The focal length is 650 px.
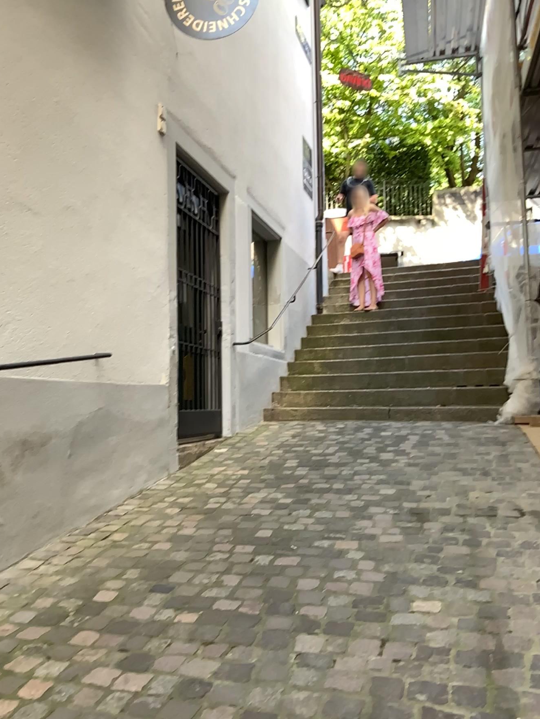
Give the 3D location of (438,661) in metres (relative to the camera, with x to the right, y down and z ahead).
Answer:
(0.47, 0.85, 1.82)

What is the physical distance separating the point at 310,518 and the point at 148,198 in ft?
7.53

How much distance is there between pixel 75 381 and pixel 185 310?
1.74 metres

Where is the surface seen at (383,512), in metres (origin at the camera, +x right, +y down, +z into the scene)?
(0.56, 0.75, 3.19)

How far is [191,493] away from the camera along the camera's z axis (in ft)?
12.3

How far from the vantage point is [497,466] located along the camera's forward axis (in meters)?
3.93

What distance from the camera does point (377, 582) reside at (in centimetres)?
238

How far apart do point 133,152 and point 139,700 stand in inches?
126

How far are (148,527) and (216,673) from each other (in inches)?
56.6

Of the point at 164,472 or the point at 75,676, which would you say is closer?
the point at 75,676

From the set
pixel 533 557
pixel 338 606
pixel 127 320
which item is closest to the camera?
pixel 338 606

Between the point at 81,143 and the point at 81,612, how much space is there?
7.77ft

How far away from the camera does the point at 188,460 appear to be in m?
4.82

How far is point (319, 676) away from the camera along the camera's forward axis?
1.79m

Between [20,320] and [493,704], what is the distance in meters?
2.38

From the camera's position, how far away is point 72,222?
132 inches

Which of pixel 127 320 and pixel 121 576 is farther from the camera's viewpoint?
pixel 127 320

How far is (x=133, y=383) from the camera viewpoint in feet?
12.9

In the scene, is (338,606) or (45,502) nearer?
(338,606)

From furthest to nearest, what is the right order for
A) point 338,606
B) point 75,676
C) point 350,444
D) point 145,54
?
point 350,444, point 145,54, point 338,606, point 75,676

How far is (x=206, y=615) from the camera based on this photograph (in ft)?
7.23

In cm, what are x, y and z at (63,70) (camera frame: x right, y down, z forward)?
(-104, -147, 332)

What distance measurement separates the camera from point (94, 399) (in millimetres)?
3518
